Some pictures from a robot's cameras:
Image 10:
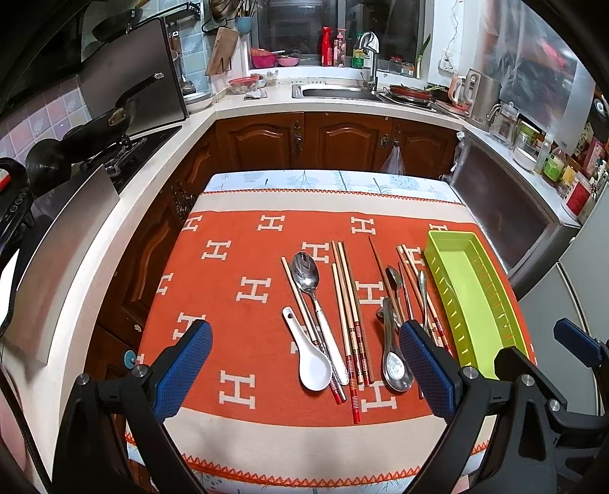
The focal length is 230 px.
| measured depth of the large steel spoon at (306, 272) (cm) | 35.3 |
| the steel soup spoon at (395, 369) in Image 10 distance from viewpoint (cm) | 26.7 |
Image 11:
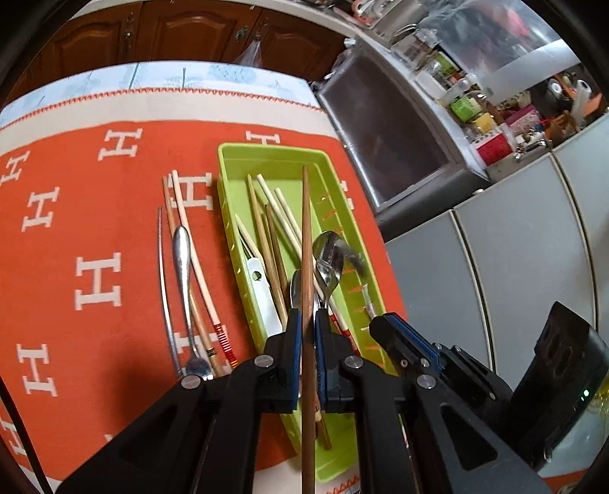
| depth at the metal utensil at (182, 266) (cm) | 17.3 |
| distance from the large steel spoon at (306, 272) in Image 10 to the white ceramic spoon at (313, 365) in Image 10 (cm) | 13.9 |
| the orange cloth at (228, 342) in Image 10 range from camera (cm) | 29.5 |
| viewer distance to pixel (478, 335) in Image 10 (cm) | 28.7 |
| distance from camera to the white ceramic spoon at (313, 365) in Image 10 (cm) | 27.6 |
